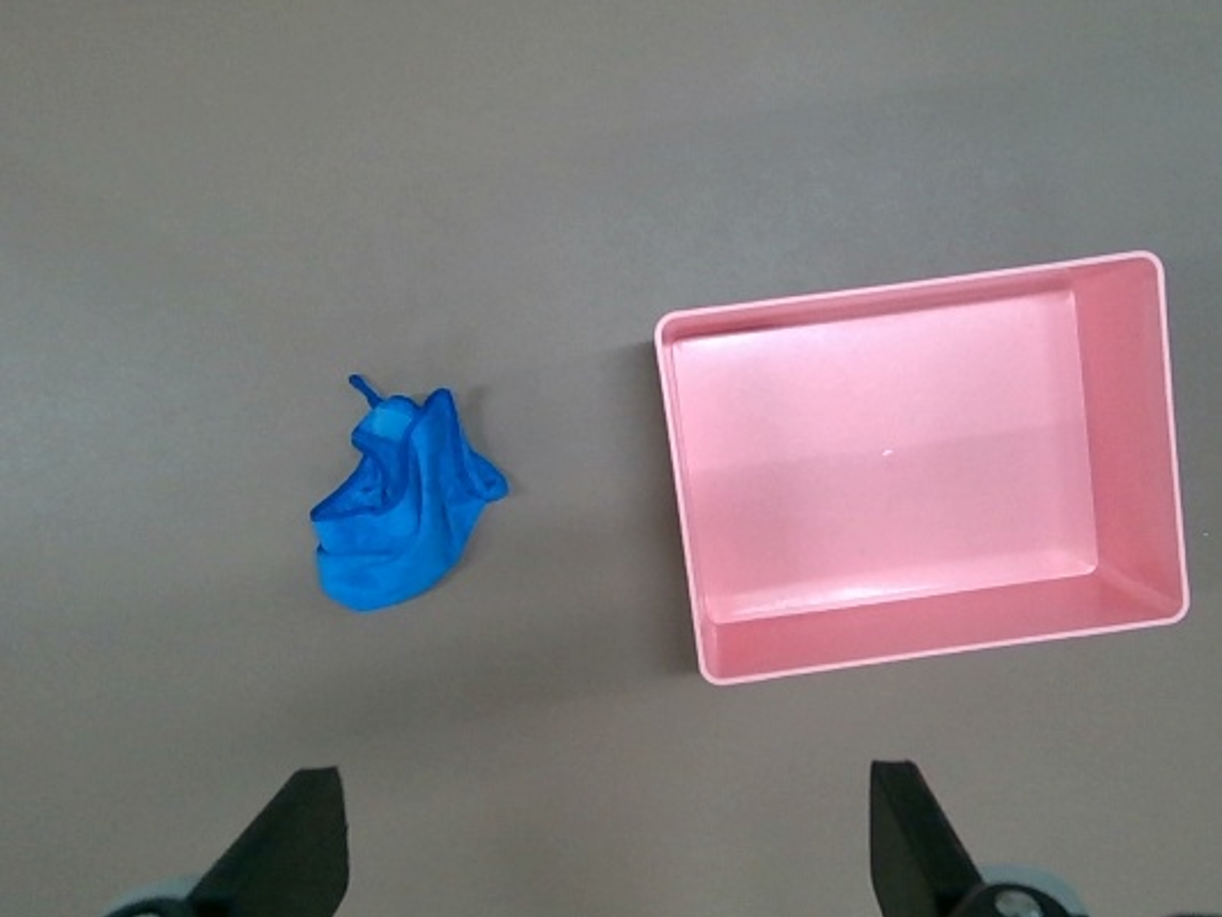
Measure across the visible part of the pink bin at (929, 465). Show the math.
True size ≈ 33.6 cm
Edges: (677, 500), (1172, 436)
Size in pixels = √((1172 − 677)² + (500 − 436)²) = 499 px
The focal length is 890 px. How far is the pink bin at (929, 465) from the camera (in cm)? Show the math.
Distance from the camera = focal length × true size / size in pixels = 890 × 33.6 / 499 = 59.9 cm
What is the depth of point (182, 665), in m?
0.674
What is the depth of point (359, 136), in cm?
63.5
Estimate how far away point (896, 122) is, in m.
0.634
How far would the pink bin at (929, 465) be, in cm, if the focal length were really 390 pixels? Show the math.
Distance from the camera = focal length × true size / size in pixels = 390 × 33.6 / 499 = 26.3 cm
